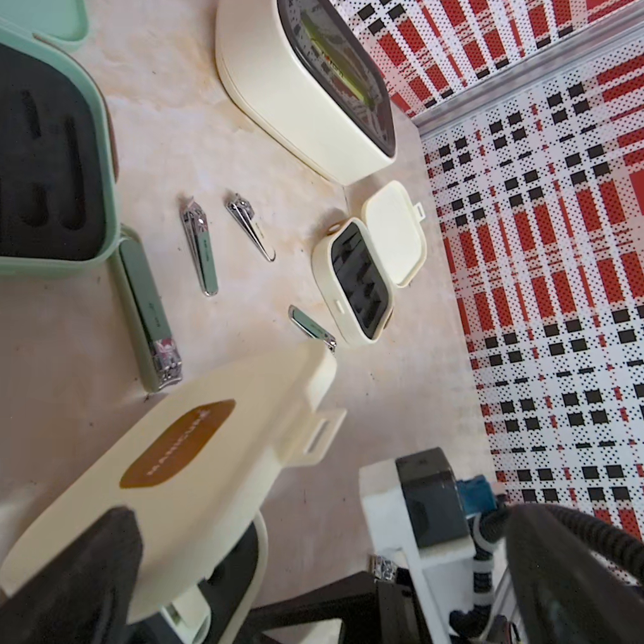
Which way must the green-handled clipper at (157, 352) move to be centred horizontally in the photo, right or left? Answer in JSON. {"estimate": "right"}
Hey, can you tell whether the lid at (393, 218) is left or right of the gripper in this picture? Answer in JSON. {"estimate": "right"}
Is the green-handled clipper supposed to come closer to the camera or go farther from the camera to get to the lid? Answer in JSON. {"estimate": "farther"}
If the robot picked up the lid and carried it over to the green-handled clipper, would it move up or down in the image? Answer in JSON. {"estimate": "down"}
